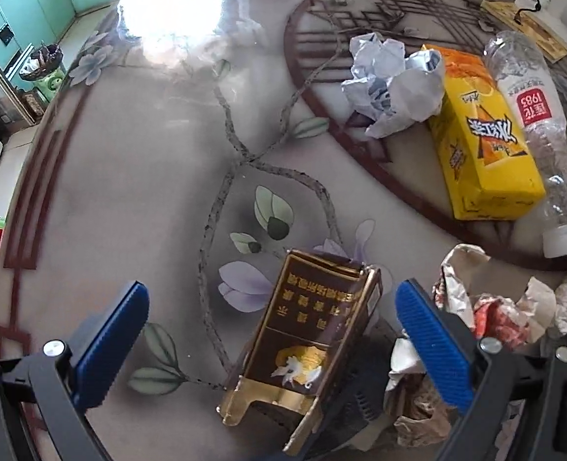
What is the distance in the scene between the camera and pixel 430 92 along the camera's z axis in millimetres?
141

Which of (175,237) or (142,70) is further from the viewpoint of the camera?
(142,70)

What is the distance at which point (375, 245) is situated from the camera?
162 millimetres

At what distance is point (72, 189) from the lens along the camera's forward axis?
0.176 meters

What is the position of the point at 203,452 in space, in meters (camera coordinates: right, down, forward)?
(-0.039, 0.114, 0.120)

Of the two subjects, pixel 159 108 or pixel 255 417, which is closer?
pixel 255 417

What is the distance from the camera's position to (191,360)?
139 mm

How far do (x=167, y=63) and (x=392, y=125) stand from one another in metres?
0.197

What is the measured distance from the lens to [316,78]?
8.40 inches

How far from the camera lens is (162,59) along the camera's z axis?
0.228 m

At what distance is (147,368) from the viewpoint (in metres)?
0.136

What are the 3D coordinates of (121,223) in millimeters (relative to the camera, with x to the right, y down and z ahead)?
(-98, -2, 167)

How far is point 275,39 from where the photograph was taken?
236mm

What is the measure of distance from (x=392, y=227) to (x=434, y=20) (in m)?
0.290

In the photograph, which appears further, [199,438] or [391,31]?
[391,31]

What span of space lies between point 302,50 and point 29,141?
5.573 feet

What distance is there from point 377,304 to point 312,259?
45mm
